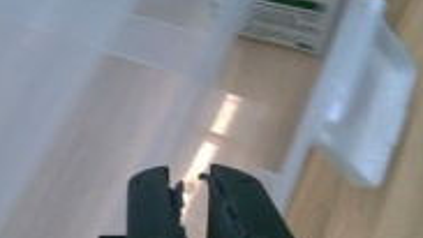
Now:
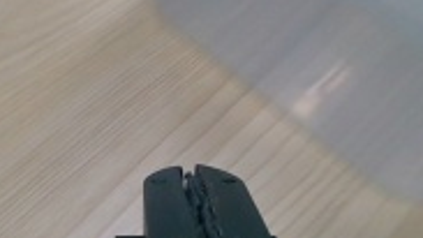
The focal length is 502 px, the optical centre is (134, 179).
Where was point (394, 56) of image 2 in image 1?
out of view
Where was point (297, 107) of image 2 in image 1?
out of view
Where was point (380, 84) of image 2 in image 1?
out of view
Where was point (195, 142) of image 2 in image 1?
out of view
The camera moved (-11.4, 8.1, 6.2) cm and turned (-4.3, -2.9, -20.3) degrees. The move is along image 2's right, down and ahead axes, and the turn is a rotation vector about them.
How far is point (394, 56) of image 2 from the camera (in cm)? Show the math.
Same point in image 1: out of view, so can't triangulate
Estimated depth: about 22.6 cm
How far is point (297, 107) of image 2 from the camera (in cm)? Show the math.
Same point in image 1: out of view, so can't triangulate
Estimated depth: about 22.2 cm
